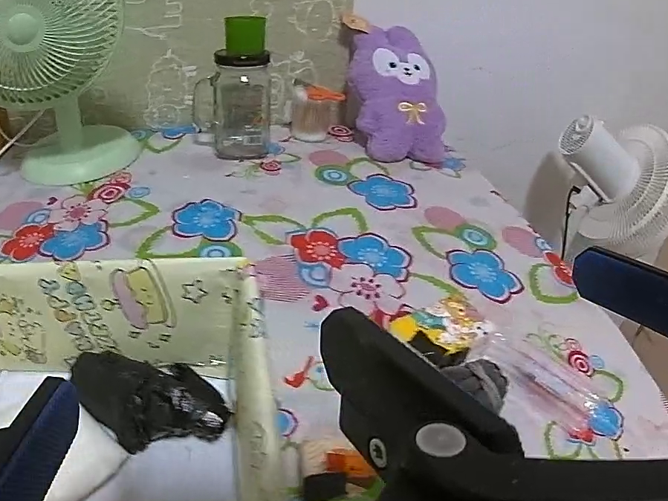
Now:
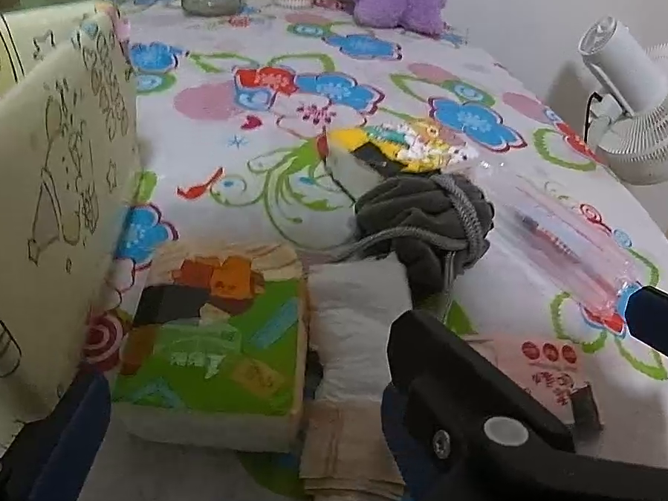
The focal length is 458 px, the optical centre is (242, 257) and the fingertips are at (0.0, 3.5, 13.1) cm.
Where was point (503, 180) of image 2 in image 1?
[512, 348]
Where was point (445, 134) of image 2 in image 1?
[469, 310]
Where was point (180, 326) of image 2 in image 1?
out of view
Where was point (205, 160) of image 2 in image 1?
[295, 345]
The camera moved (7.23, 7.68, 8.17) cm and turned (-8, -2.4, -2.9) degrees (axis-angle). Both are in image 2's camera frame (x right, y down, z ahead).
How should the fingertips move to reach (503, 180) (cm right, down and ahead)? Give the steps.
Same point in image 1: (512, 348)
Lens distortion: too large to triangulate
Estimated depth ~ 21.4 cm
Right of the camera ~ 14.0 cm
Down from the camera ~ -4.1 cm
Offset = (right, down, depth) - fingertips = (14.0, -4.1, 21.4) - (0.0, 3.5, 13.1) = (14.0, -7.6, 8.3) cm
Would closing now pinch that exact spot? no
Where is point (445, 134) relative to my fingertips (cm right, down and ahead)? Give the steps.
Same point in image 1: (469, 310)
Lens distortion: too large to triangulate
Estimated depth ~ 23.8 cm
Right of the camera ~ 11.7 cm
Down from the camera ~ -7.1 cm
Offset = (right, down, depth) - fingertips = (11.7, -7.1, 23.8) - (0.0, 3.5, 13.1) = (11.7, -10.6, 10.7) cm
Would closing now pinch that exact spot? no
